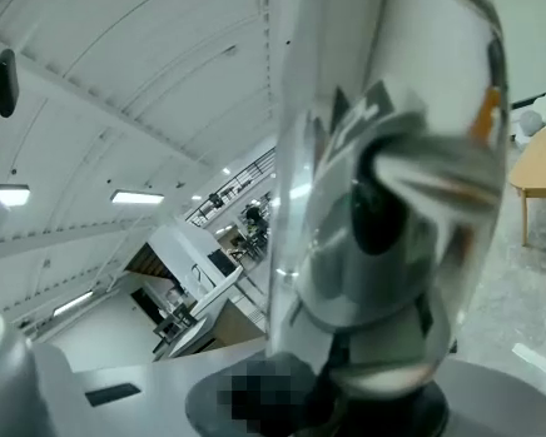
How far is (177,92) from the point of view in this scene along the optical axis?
2045 millimetres

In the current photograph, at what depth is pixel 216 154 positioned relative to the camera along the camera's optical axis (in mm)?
4111

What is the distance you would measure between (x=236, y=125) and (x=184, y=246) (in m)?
2.942

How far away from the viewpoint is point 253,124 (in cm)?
400.3

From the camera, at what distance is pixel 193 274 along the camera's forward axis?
15.873 ft

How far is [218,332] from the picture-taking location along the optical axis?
1.063m

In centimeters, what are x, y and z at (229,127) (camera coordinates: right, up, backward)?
(-85.6, 173.2, -355.3)

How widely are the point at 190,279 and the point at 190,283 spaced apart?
0.105 metres

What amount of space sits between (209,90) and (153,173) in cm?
161.9

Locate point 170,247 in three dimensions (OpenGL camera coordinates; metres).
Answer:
(-2.604, -0.670, -4.675)

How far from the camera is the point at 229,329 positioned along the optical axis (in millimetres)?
1175

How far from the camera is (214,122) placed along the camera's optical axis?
122.80 inches

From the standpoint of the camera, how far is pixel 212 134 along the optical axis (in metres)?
3.407

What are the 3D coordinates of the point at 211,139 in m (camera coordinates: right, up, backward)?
(-1.181, 1.469, -3.513)

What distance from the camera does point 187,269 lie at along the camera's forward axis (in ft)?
15.737

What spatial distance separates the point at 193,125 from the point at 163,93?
0.913 m

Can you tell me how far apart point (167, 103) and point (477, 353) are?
3394 mm
